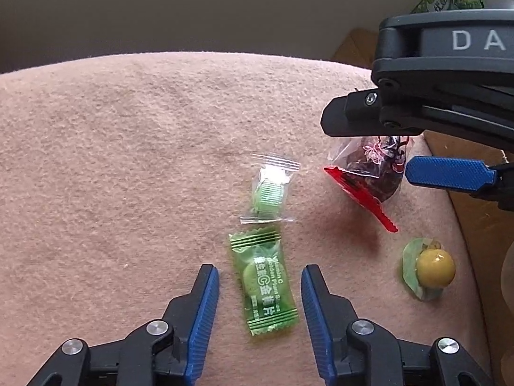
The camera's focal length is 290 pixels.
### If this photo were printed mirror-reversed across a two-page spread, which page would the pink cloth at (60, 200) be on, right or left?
Right

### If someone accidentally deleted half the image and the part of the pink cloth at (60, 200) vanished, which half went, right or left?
Left

